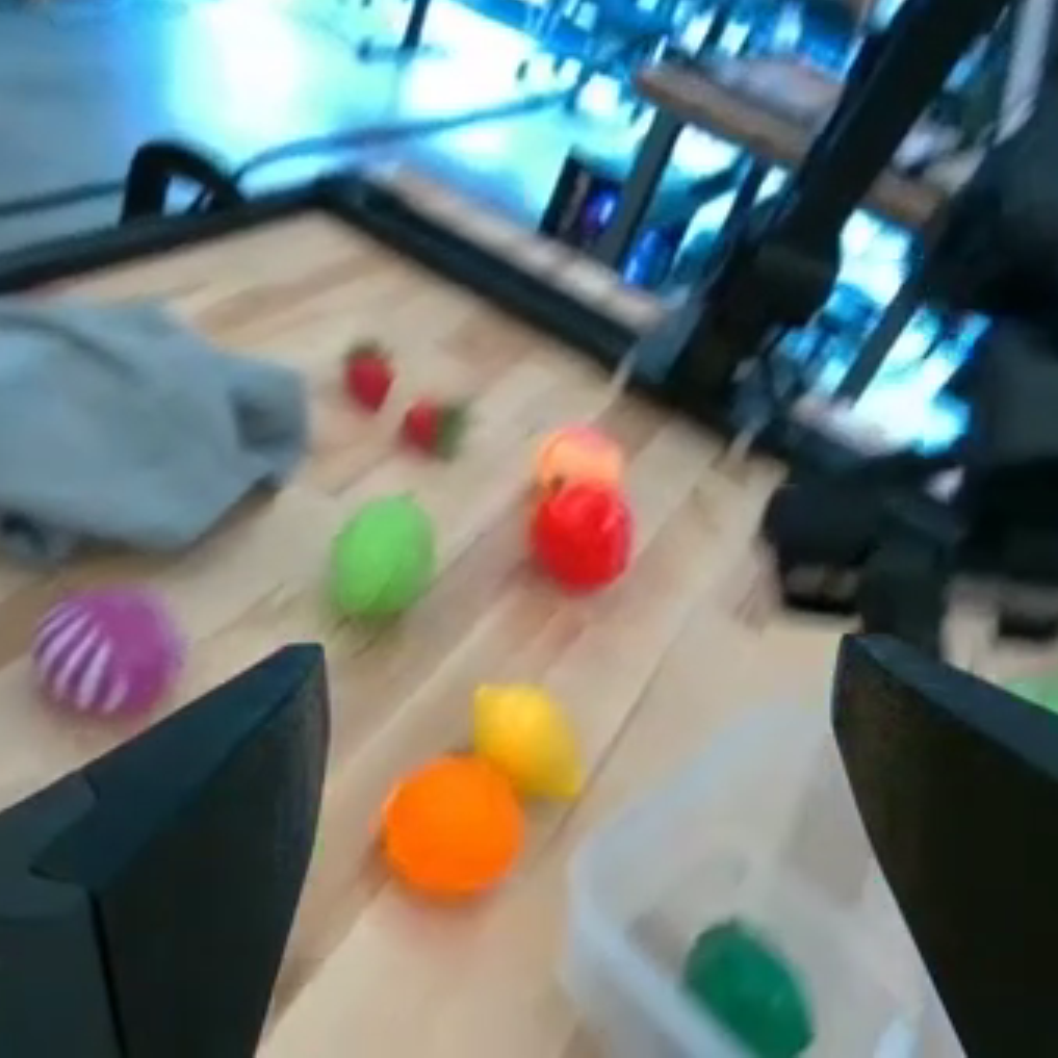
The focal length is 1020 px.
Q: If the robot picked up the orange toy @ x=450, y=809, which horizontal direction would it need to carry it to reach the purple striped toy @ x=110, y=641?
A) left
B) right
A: A
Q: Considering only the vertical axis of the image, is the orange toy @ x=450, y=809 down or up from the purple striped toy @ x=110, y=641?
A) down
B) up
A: A
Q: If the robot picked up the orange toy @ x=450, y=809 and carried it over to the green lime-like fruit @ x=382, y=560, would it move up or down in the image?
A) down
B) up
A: B
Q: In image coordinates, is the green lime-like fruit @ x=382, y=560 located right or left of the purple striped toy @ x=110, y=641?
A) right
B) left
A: A
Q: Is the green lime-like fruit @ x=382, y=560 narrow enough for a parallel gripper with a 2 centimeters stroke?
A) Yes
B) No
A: B
